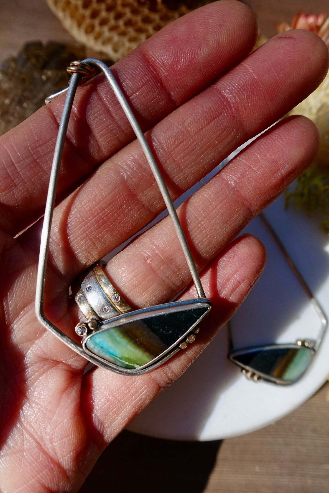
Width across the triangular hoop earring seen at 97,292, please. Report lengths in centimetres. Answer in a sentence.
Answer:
The triangular hoop earring seen at 97,292 is roughly 3.8 centimetres across.
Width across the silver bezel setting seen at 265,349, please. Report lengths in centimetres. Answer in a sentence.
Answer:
The silver bezel setting seen at 265,349 is roughly 1.1 centimetres across.
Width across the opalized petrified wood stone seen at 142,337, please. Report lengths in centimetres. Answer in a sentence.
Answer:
The opalized petrified wood stone seen at 142,337 is roughly 1.0 centimetres across.
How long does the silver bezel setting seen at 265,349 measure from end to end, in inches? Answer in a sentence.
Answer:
The real-world length of the silver bezel setting seen at 265,349 comes to approximately 1.0 inches.
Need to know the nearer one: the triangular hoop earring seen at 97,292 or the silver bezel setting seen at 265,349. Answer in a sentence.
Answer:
Comparing how far the triangular hoop earring seen at 97,292 and the silver bezel setting seen at 265,349 are from the camera, the nearer is the triangular hoop earring.
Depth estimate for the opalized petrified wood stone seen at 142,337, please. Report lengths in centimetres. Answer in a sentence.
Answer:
The estimated depth of the opalized petrified wood stone seen at 142,337 from the camera is 12.2 centimetres.
